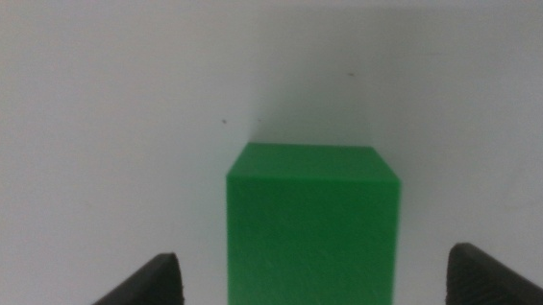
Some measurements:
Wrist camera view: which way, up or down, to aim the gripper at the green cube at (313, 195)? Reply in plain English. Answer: Up.
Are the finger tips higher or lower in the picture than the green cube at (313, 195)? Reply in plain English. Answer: In the picture, the finger tips appear lower than the green cube at (313, 195).
